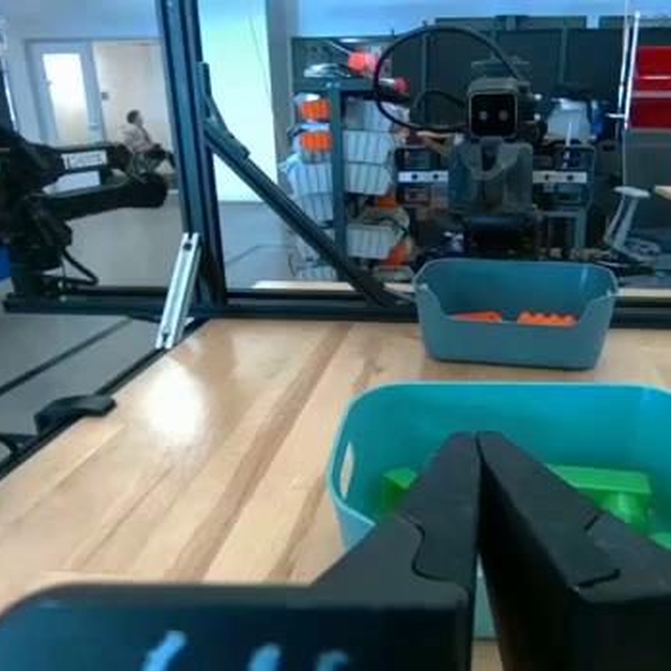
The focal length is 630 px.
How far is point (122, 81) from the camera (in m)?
4.659
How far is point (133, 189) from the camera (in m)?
0.825
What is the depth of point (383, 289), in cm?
75.6
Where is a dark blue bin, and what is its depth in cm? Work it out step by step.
Pixel: (516, 345)
Opposite edges: (418, 309), (613, 317)
Apparent size = √((613 − 418)² + (317 − 309)²) = 195 px
Real size ≈ 18.2 cm
Depth = focal length × real size ÷ apparent size = 630 × 18.2 ÷ 195 = 58.8 cm
